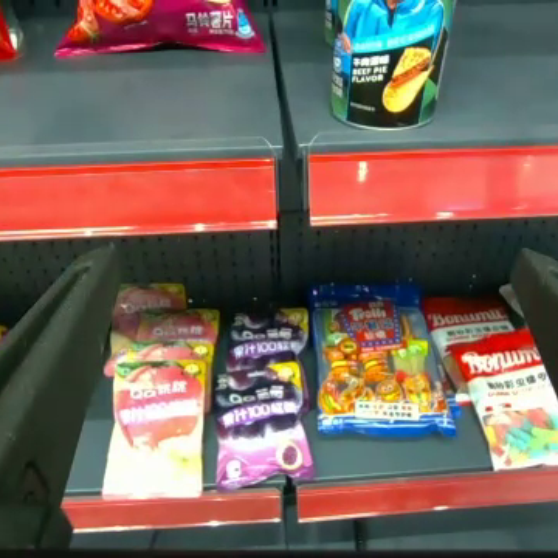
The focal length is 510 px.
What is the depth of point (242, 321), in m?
0.701
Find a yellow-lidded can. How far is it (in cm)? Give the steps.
Position in the image: (389, 70)
Opposite edges: (332, 64), (442, 64)
Apparent span = 442 - 332 = 110 px
Physical span ~ 6.2 cm
Depth = focal length * physical span / apparent span = 510 * 6.2 / 110 = 28.7 cm
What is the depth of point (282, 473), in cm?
55.8
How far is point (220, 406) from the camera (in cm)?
61.4
